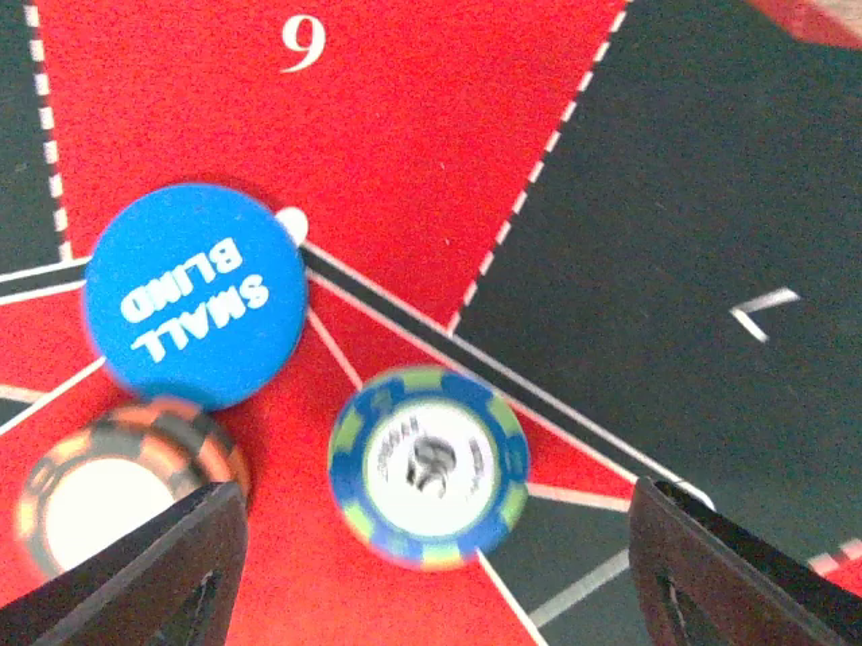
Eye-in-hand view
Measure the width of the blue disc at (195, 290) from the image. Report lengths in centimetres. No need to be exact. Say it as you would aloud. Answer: five centimetres
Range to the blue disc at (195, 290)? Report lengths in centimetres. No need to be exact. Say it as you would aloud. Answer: eleven centimetres
